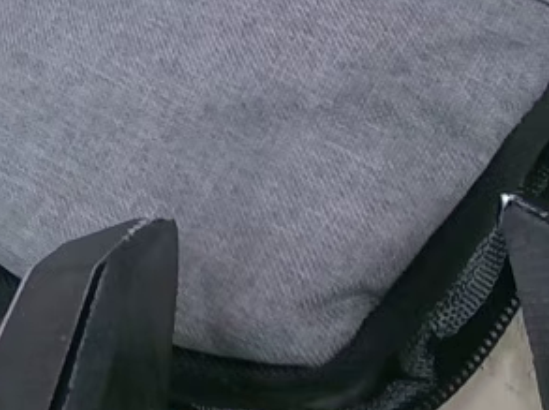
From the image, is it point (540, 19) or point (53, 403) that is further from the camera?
point (540, 19)

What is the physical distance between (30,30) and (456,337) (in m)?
0.088

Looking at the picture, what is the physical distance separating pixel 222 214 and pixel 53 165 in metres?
0.031

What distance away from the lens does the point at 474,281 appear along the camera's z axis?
0.373ft

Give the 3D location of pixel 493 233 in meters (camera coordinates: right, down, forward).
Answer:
(0.033, 0.004, 0.111)

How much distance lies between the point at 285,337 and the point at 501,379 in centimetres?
3.9

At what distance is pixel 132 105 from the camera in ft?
0.382

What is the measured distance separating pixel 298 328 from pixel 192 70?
0.139ft

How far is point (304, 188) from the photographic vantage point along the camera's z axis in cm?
10.7

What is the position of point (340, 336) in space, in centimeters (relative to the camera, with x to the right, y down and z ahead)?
(0.9, 1.8, 10.6)

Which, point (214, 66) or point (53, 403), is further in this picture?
point (214, 66)

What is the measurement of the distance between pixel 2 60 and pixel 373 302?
0.249 feet

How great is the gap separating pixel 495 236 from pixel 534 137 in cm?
1.6

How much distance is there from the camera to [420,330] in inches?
4.41

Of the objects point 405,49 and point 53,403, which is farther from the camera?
point 405,49

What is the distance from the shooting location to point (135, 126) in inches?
4.55

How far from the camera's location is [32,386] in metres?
0.061

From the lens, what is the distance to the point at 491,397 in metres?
0.122

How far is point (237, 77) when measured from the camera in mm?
111

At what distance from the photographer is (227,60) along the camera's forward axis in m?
0.113

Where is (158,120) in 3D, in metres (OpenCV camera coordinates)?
(-0.018, -0.013, 0.115)
